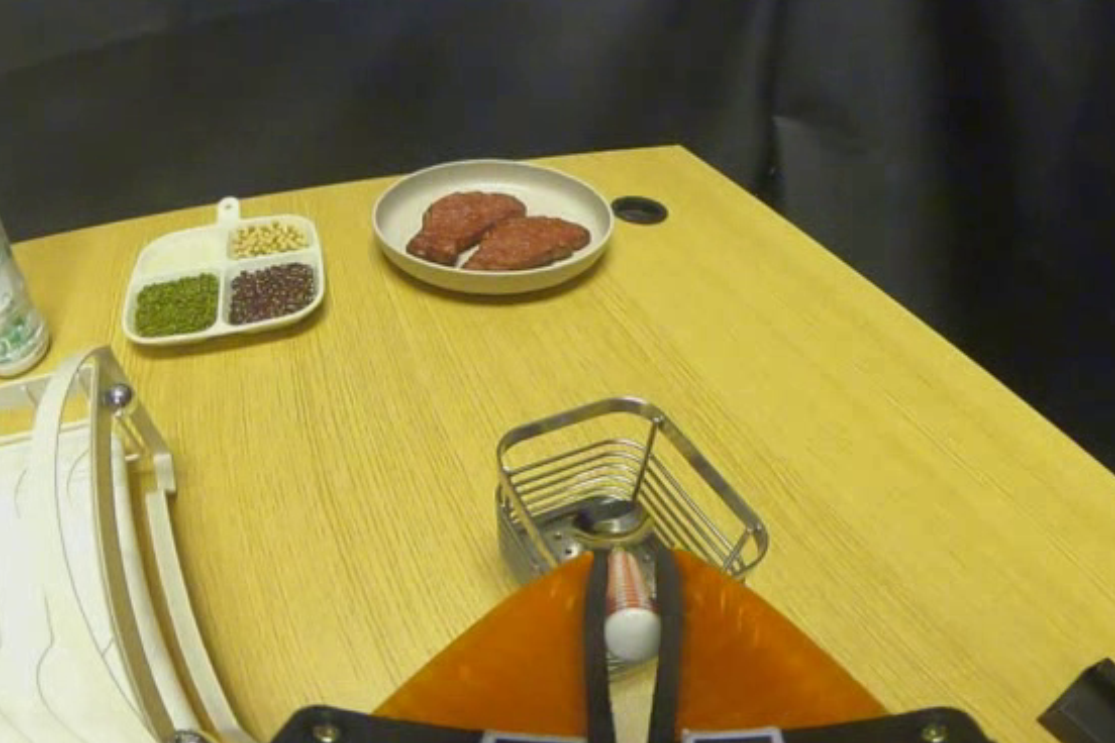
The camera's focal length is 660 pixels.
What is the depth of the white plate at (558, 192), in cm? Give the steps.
Physical size ≈ 18.2 cm
Edges: (374, 227), (613, 227)
Apparent size = 613 − 374 = 239 px
Distance = focal length × physical size ÷ apparent size = 660 × 18.2 ÷ 239 = 50.3 cm
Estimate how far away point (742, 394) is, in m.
0.384
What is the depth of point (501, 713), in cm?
7.5
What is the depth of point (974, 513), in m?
0.317
